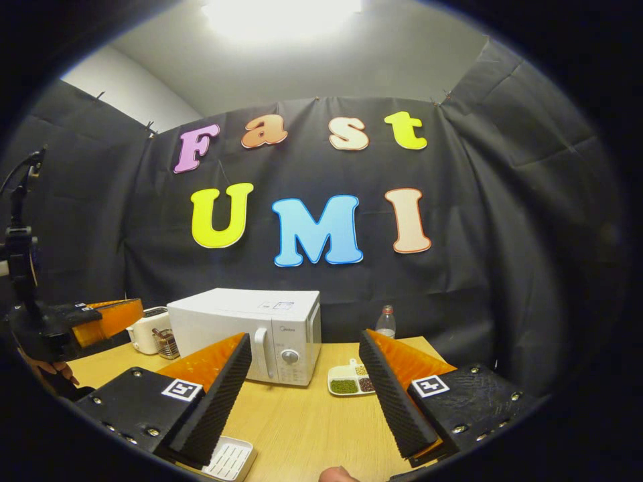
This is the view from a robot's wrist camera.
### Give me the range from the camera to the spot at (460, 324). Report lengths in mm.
711 mm

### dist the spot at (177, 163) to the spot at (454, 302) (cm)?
152.9 cm

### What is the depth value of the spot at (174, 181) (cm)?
88.1 cm

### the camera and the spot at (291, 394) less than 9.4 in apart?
no

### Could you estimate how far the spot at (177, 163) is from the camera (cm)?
89.1 cm

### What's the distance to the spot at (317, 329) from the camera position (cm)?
61.4 cm

